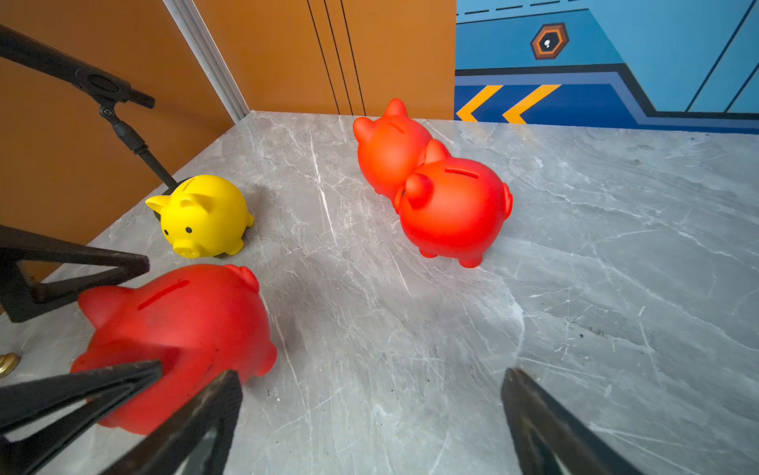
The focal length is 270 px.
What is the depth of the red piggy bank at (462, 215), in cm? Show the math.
Physical size ≈ 10.5 cm
Opposite edges: (405, 180), (496, 236)
Apparent size = √((496 - 405)² + (236 - 180)²) = 107 px
Distance = focal length · physical size / apparent size = 270 · 10.5 / 107 = 26.5 cm
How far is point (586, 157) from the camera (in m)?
0.382
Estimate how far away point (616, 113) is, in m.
0.412
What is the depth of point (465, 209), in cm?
25.3
